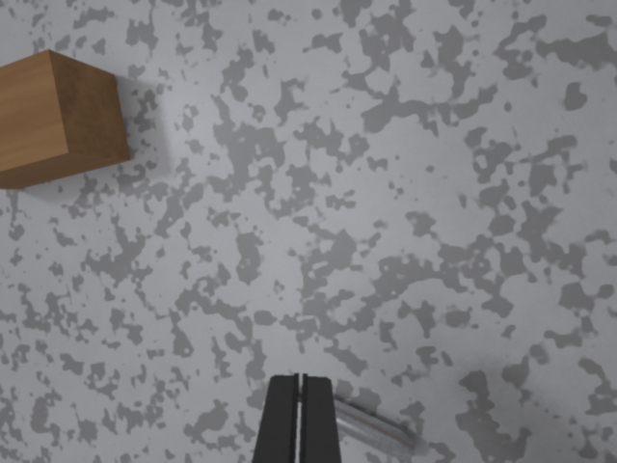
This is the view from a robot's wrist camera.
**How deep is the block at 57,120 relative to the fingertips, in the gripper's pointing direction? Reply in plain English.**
I'd say 88 millimeters.

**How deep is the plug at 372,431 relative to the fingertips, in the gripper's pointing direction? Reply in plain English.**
I'd say 23 millimeters.

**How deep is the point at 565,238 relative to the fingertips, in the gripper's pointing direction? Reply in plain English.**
I'd say 55 millimeters.

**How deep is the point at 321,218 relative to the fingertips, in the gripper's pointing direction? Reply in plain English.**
I'd say 77 millimeters.

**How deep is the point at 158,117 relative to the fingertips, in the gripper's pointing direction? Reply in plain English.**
I'd say 115 millimeters.

